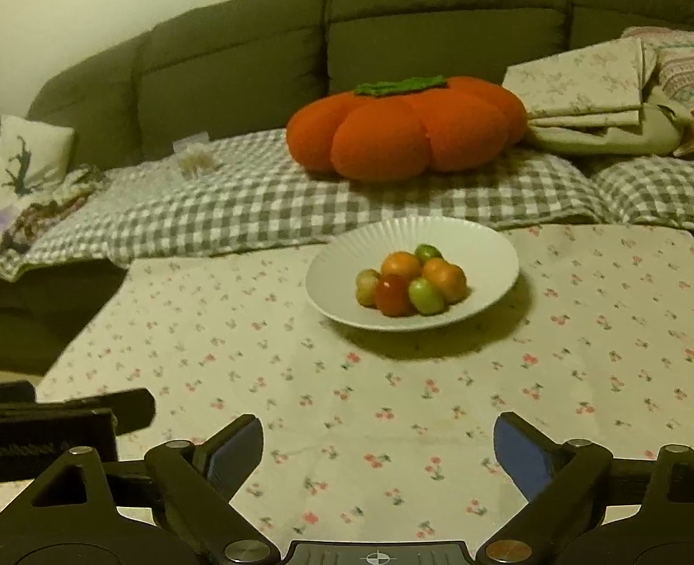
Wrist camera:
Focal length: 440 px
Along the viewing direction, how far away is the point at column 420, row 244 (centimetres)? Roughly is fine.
~51 centimetres.

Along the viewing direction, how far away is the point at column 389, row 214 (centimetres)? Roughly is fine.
~57 centimetres.

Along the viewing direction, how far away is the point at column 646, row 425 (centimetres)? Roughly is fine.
~26 centimetres.

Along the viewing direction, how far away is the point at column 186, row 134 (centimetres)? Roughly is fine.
~114 centimetres.

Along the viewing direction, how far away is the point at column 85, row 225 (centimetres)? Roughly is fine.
~76 centimetres.

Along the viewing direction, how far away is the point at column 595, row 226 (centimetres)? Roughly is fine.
~48 centimetres.

